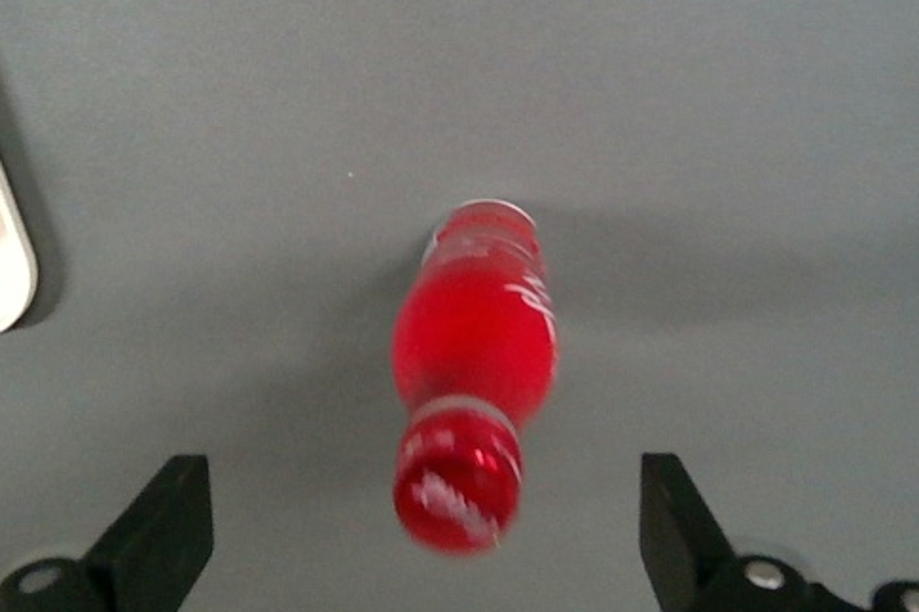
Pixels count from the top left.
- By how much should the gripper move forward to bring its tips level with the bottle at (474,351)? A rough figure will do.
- ~0.04 m
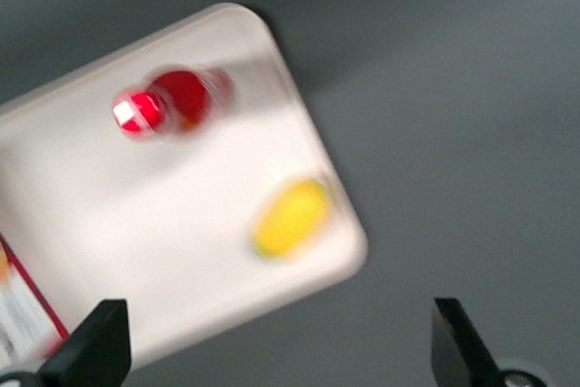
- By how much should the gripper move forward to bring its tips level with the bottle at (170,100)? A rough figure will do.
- ~0.18 m
